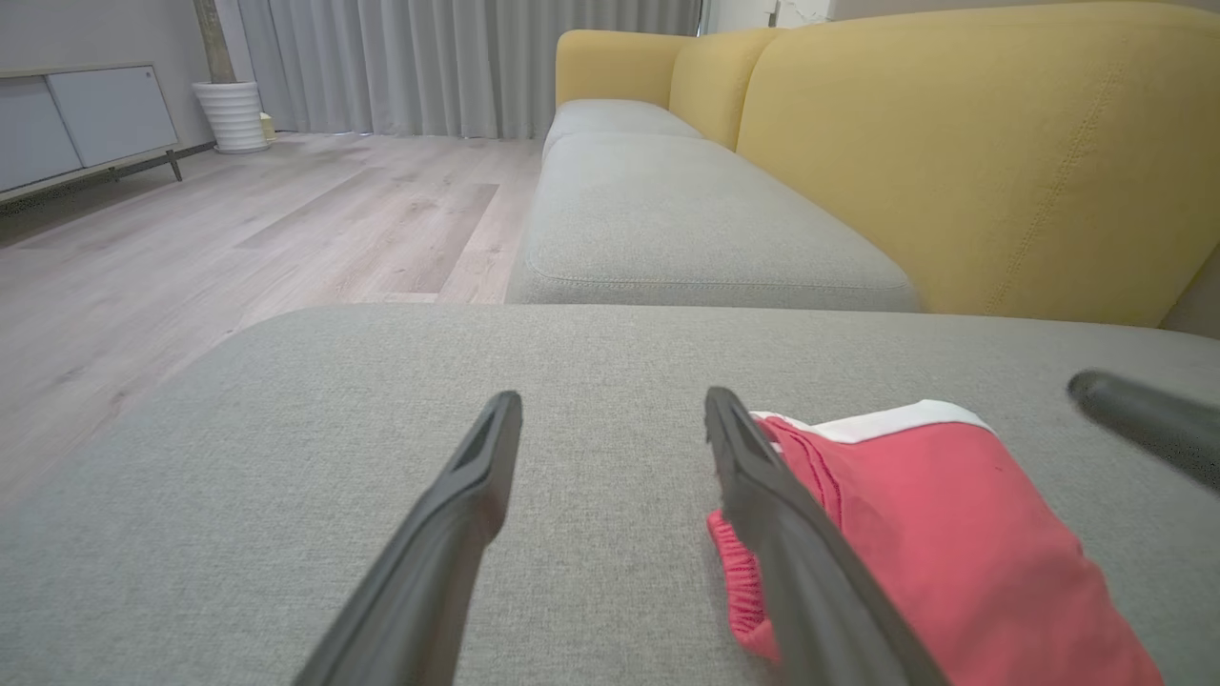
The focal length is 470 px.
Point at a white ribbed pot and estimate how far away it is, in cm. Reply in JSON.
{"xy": [230, 114], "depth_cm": 256.5}
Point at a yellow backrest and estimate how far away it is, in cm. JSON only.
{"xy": [952, 144], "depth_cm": 62.5}
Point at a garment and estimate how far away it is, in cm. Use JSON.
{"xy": [935, 514], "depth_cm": 17.7}
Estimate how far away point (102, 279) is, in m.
1.233
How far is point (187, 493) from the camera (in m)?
0.232
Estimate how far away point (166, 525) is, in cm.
21.6
